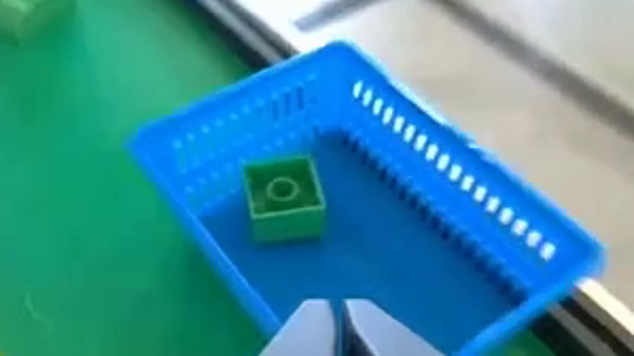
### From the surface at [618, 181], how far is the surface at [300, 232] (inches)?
Looks like 51.7 inches.

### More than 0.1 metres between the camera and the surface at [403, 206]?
Yes.

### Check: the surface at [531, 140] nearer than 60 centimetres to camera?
No.

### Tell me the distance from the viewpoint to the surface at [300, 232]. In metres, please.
0.298 metres, roughly.

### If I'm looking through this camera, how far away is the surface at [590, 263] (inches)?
About 9.2 inches from the camera.

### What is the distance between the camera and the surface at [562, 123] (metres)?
Around 1.563 metres.

